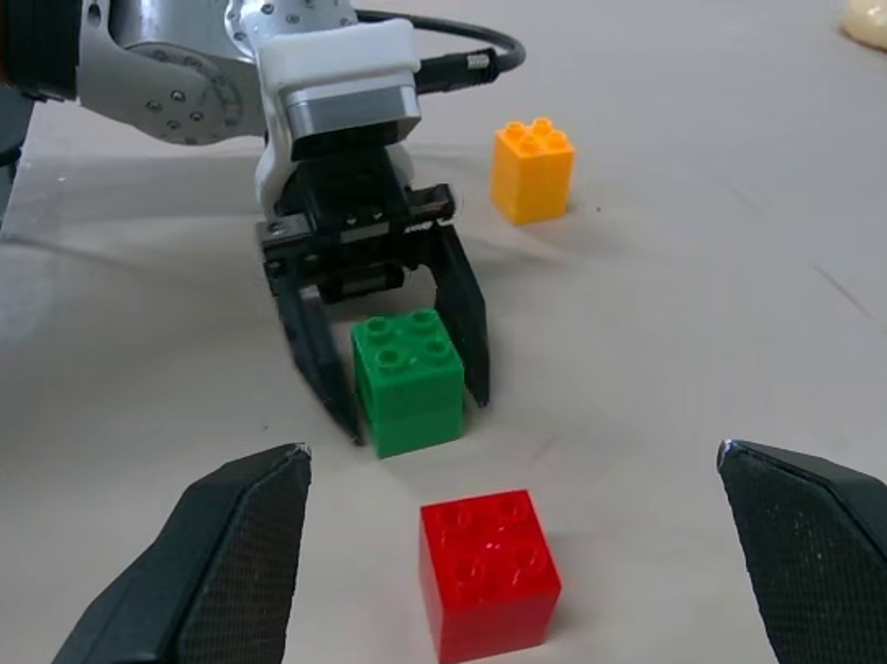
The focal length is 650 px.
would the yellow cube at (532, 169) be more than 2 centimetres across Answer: Yes
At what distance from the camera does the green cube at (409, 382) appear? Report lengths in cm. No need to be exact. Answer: Its depth is about 22 centimetres.
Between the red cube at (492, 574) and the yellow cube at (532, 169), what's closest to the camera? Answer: The red cube is nearer.
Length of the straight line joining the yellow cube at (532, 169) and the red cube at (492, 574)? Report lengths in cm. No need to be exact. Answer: Approximately 22 centimetres.
